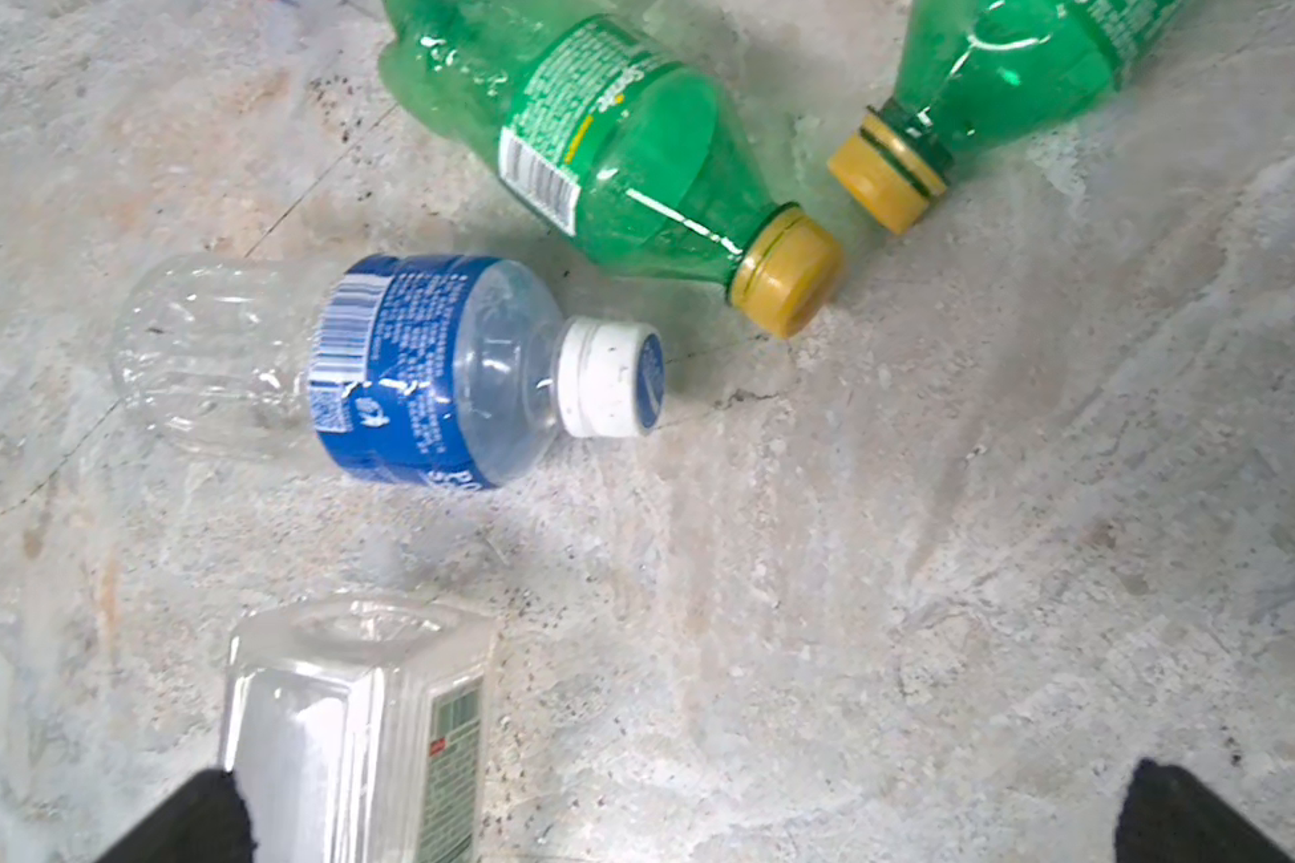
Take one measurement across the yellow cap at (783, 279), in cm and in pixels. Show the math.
Real size ≈ 2.9 cm
Edge pixels: (753, 320), (823, 227)
Size in the image = √((823 − 753)² + (320 − 227)²) = 116 px
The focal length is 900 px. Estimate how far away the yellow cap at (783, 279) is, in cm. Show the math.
Distance from the camera = focal length × real size / size in the image = 900 × 2.9 / 116 = 22.5 cm
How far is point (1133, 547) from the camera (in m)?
0.233
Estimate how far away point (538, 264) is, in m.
0.301
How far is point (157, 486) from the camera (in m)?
0.324
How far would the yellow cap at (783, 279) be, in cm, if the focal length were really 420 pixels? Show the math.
Distance from the camera = focal length × real size / size in the image = 420 × 2.9 / 116 = 10.5 cm
